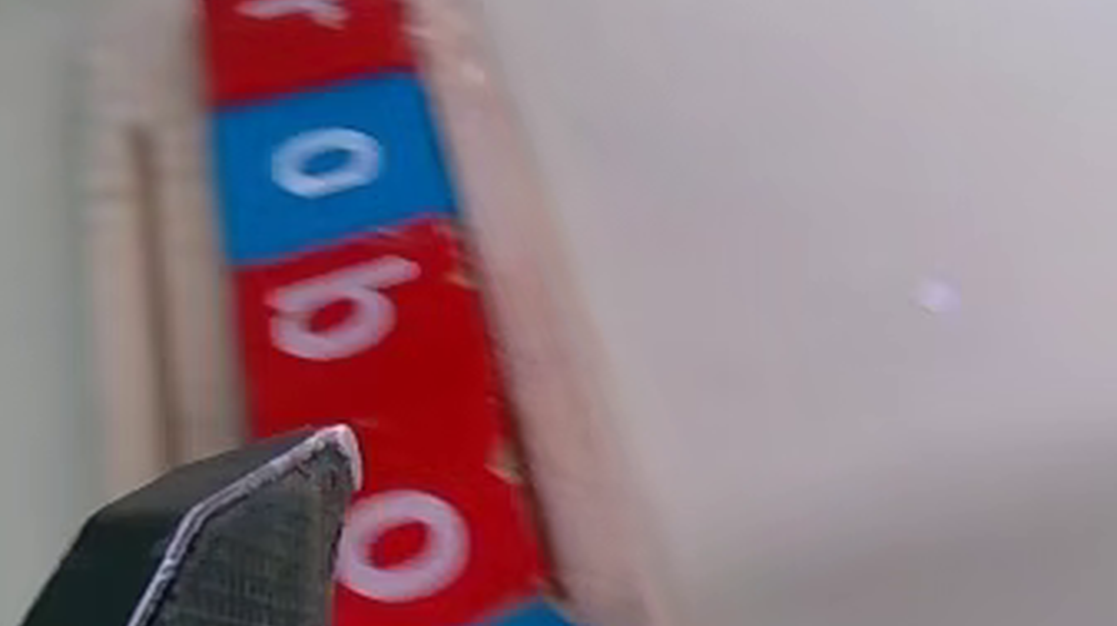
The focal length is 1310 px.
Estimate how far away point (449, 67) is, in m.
0.195
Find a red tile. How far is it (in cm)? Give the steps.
Position in the image: (316, 21)
Edge pixels: (205, 46), (402, 3)
Span in pixels = sqrt((402 - 205)^2 + (46 - 3)^2) = 202 px
Physical span ≈ 3.0 cm
Distance = focal length * physical span / span in pixels = 1310 * 3.0 / 202 = 19.5 cm
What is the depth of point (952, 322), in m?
0.175
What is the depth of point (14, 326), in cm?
17.7
